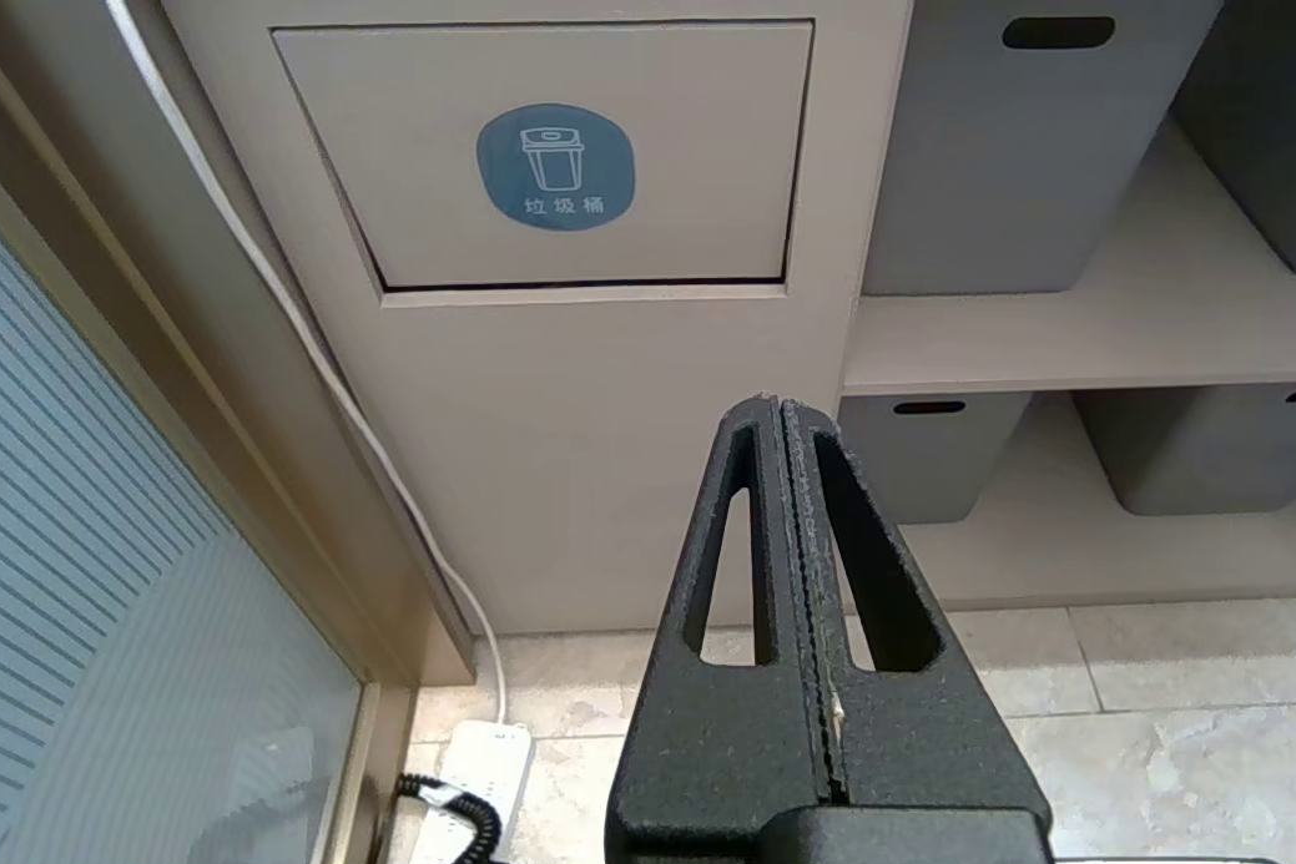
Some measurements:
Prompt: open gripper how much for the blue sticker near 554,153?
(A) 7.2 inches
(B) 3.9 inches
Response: (B) 3.9 inches

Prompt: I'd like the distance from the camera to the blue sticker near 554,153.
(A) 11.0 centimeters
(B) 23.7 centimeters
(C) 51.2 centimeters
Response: (C) 51.2 centimeters

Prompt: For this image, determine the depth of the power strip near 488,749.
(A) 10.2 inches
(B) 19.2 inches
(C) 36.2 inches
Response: (C) 36.2 inches

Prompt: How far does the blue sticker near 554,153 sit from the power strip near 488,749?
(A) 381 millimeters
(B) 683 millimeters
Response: (B) 683 millimeters

